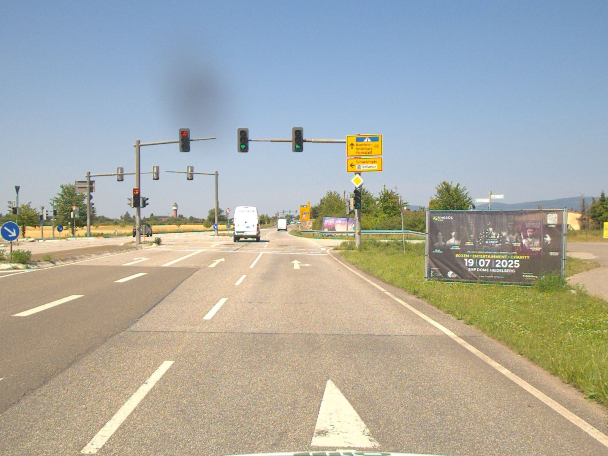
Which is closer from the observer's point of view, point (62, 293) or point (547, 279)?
point (62, 293)

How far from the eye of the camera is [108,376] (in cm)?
630

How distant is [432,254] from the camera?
16.4 m

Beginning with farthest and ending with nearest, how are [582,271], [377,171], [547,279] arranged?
1. [377,171]
2. [582,271]
3. [547,279]

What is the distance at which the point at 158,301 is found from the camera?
12.4m

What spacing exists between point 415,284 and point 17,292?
9.03 m

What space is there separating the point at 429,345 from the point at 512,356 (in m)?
1.04

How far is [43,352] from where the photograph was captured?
7329mm

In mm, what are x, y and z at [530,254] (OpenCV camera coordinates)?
(5606, 623, 15129)

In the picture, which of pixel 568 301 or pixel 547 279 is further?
pixel 547 279

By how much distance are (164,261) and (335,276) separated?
844 cm

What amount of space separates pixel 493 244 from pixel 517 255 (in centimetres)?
63

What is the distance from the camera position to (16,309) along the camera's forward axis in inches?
425

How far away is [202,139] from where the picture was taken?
125 feet

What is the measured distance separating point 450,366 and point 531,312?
430 cm

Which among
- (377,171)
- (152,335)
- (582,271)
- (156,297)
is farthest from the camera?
(377,171)

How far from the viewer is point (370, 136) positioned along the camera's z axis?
117ft

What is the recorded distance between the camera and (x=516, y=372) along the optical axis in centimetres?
650

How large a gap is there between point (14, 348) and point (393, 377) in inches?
182

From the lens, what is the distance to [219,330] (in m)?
8.92

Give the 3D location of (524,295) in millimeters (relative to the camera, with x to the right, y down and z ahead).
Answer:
(4511, 1326, 12519)

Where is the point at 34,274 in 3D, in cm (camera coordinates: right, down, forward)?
(-765, 127, 1751)

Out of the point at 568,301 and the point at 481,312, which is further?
the point at 568,301
